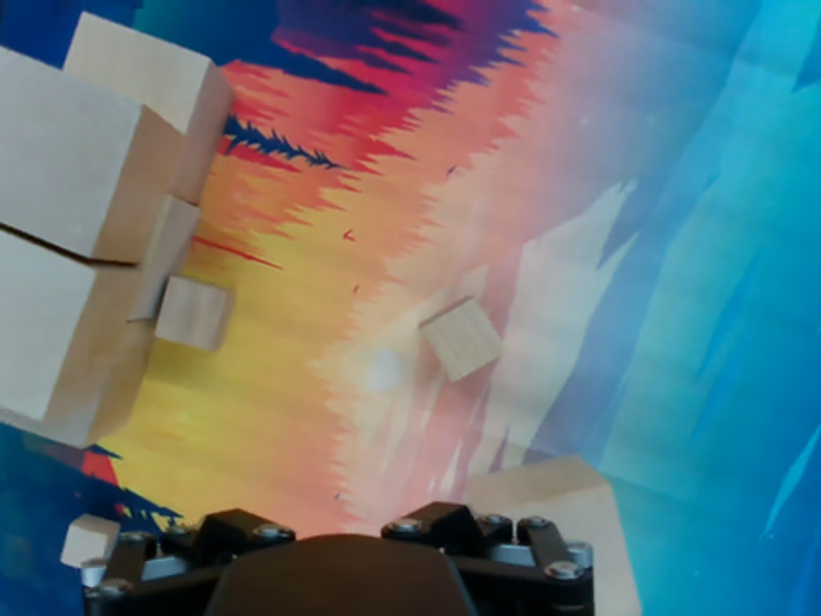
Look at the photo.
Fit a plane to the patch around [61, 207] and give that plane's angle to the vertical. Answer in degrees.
89°
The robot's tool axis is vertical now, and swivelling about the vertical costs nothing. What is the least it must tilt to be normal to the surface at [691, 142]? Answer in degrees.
0°
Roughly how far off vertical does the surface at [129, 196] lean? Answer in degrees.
1°
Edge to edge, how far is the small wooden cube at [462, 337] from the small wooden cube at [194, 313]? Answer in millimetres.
93 mm
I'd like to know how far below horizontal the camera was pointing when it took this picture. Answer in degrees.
86°
